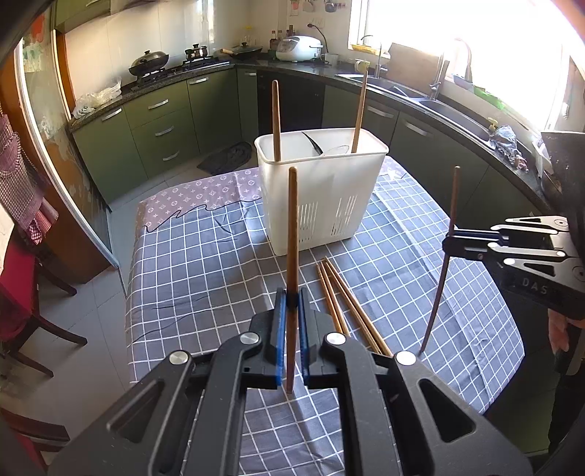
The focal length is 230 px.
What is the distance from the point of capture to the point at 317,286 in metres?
0.294

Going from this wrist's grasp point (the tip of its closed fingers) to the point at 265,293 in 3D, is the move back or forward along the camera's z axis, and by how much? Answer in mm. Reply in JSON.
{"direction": "forward", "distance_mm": 154}

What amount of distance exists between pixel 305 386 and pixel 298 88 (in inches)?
50.35

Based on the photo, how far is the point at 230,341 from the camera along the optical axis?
7.7 cm

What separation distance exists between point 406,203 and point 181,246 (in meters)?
0.422

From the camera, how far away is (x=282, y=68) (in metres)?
1.004

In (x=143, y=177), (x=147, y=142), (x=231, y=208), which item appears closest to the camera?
(x=231, y=208)

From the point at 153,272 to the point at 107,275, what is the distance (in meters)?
1.191

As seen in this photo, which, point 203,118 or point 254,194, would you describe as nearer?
point 254,194

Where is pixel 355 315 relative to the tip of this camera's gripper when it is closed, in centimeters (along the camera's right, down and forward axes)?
(8.3, 6.0, 13.5)

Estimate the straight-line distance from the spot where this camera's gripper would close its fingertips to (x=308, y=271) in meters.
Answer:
0.179

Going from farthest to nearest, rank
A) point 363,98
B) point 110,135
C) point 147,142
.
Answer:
point 147,142 > point 110,135 > point 363,98

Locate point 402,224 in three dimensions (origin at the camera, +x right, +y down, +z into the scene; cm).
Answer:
(20.1, -2.8, 36.9)

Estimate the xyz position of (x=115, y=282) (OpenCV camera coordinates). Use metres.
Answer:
(-1.034, 0.250, 1.013)

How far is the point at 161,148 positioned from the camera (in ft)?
4.485

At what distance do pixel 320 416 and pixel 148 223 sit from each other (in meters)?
0.406

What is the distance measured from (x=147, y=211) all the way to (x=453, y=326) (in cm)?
56.6

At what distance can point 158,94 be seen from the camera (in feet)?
3.508

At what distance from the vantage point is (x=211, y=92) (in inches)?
52.00

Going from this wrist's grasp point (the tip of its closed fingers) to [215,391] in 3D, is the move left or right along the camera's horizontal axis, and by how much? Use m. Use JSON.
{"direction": "left", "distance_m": 0.022}

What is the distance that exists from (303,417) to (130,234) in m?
1.529

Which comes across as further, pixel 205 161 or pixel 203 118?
pixel 205 161

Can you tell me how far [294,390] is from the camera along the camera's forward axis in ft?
0.685

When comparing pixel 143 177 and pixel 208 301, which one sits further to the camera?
pixel 143 177

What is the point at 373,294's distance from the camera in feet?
0.940

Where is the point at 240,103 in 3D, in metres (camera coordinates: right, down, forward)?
(-0.397, -1.086, 1.522)

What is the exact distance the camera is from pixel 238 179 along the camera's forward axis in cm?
43.2
